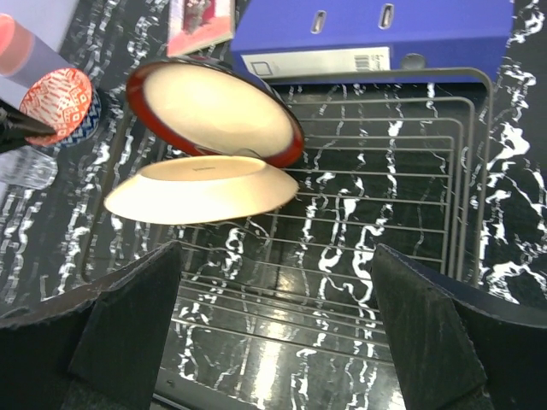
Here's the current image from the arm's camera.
Tell me if the cream plate at (197, 193) is on the right or left side of the gripper as shown in the photo.
Answer:
left
From the camera's view, to reach the cream plate at (197, 193), which way must the dish rack at (401, 213) travel horizontally?
Answer:
left
In this frame, does nudging the blue binder right put more distance between it and the gripper?
Answer:
yes
Are the jaws located right of the tilted red-rimmed cream bowl at (214, 107) in this frame?
Answer:
yes
